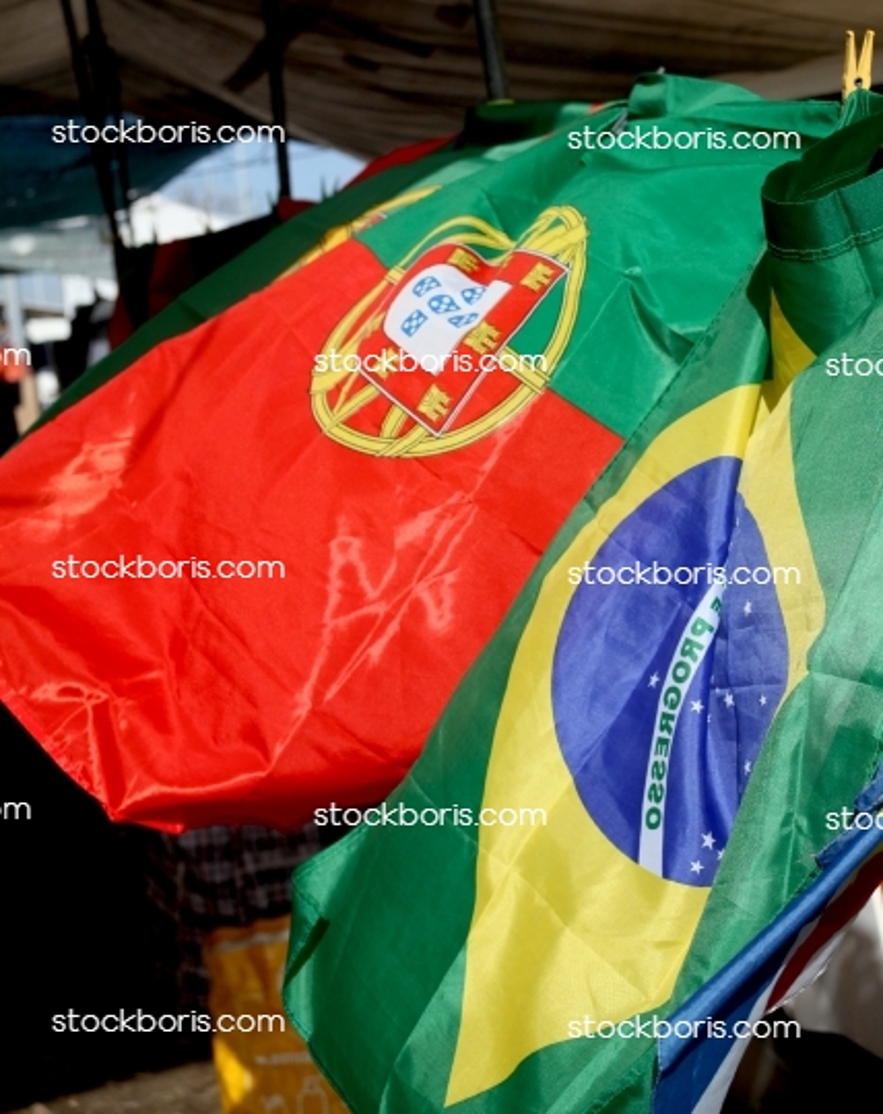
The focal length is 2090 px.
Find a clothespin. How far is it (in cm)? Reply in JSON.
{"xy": [857, 69], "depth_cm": 207.7}
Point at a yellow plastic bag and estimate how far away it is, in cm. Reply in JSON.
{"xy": [258, 1028], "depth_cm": 280.9}
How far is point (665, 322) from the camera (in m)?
2.13
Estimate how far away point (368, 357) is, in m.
2.22
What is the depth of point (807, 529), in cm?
181.7
